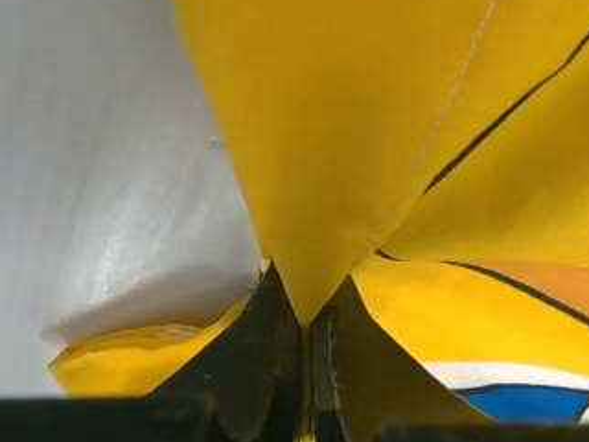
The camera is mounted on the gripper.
Less than 48 millimeters between the lens and point (538, 415)? Yes or no? yes
I'd like the distance from the camera to point (413, 255). Use a full sentence. Looking through the camera, point (413, 255) is about 148 millimeters away.
Is the distance from the camera to point (536, 273) greater than the distance to point (45, 39)? Yes or no? yes
Need depth of point (265, 85) from the camera. Use a full sentence. The picture puts point (265, 85) at a depth of 120 millimeters.
Along the viewing direction, how far away is point (210, 80)? Use a full sentence. In this image, the depth of point (210, 80) is roughly 120 millimeters.
What distance separates point (284, 304) from the camera? Use a full sentence. From the viewpoint of this photo, point (284, 304) is 114 millimeters away.
Determine the distance from point (413, 255) to point (284, 304). Use a full sentence. The 3D distance between point (413, 255) and point (284, 304) comes to 43 millimeters.
What is the distance between point (536, 273) and point (538, 415), measured point to point? Use a full sentence. Measured in 3D, the distance from point (536, 273) to point (538, 415) is 125 millimeters.
